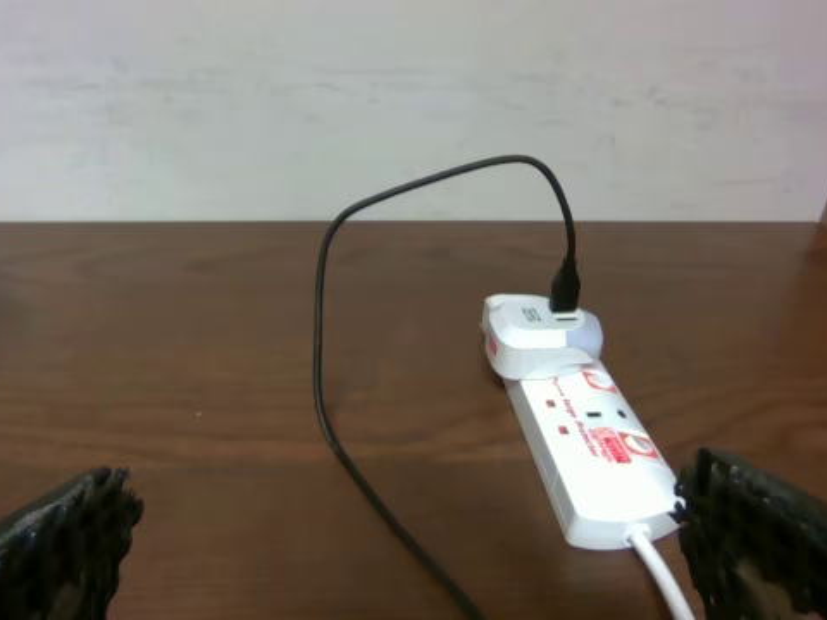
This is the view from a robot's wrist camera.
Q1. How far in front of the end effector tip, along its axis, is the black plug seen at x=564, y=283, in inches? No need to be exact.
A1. 10

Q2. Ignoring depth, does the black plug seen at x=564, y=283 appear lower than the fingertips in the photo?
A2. no

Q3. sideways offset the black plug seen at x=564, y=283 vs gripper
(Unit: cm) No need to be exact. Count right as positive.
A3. +11

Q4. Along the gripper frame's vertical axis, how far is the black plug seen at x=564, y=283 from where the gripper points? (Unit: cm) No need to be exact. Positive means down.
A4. +6

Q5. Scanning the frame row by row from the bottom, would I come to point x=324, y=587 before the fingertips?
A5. yes

